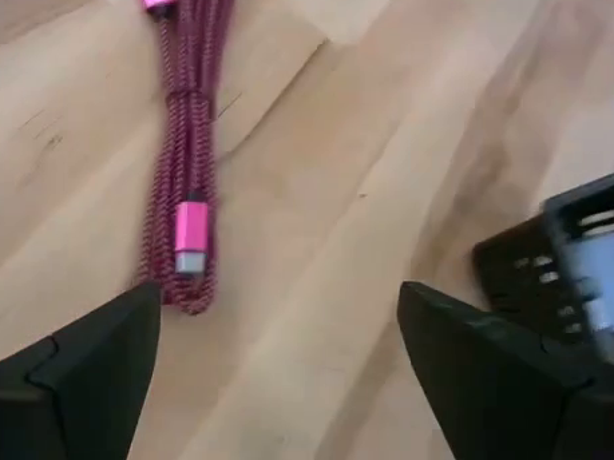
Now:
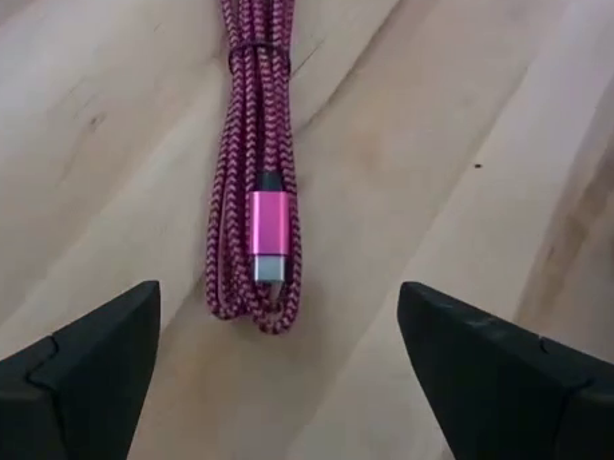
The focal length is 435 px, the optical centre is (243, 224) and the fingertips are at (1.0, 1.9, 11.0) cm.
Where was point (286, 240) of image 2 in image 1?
[207, 241]
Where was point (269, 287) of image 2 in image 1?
[192, 278]
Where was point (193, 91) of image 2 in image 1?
[134, 125]
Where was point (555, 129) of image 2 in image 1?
[421, 171]
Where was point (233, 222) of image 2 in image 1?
[164, 225]
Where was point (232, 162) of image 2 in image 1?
[165, 179]
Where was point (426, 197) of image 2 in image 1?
[321, 217]
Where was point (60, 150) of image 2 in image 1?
[22, 163]
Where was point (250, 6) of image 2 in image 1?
[186, 61]
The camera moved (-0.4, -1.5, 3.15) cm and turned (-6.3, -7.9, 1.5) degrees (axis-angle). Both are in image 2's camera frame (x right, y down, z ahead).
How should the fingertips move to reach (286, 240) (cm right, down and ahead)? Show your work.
In image 1: (207, 241)
Lens distortion: small
Without the rotation = (207, 241) rotated by (6.3, 7.9, -1.5) degrees = (267, 193)
Shift in y = 193 - 240 = -47 px
Pixels from centre = 193 - 224 = -31 px
Depth = (focal length * move down - pixels from centre * move ahead) / shift = (435 * (-1.5) - (-31) * 3.15) / (-47) = (-652.5 - (-97.65)) / (-47) = -554.85 / (-47) = 11.8 cm
Right of the camera = (x - centre x) * depth / focal length = (286 - 243) * 11.8 / 435 = 1.2 cm
Down from the camera = (y - centre y) * depth / focal length = (240 - 224) * 11.8 / 435 = 0.4 cm
Offset = (right, down, depth) - fingertips = (1.2, 0.4, 11.8) - (1.0, 1.9, 11.0) = (0.2, -1.5, 0.8) cm
If I closed now, would that point be between the fingertips? maybe
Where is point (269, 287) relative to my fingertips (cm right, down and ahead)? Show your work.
In image 1: (192, 278)
Lens distortion: small
Without the rotation = (192, 278) rotated by (6.3, 7.9, -1.5) degrees = (253, 230)
Shift in y = 230 - 287 = -57 px
Pixels from centre = 230 - 224 = 6 px
Depth = (focal length * move down - pixels from centre * move ahead) / shift = (435 * (-1.5) - 6 * 3.15) / (-57) = (-652.5 - 18.9) / (-57) = -671.4 / (-57) = 11.8 cm
Right of the camera = (x - centre x) * depth / focal length = (269 - 243) * 11.8 / 435 = 0.7 cm
Down from the camera = (y - centre y) * depth / focal length = (287 - 224) * 11.8 / 435 = 1.7 cm
Offset = (right, down, depth) - fingertips = (0.7, 1.7, 11.8) - (1.0, 1.9, 11.0) = (-0.3, -0.2, 0.8) cm
If I closed now, would that point be between the fingertips? maybe
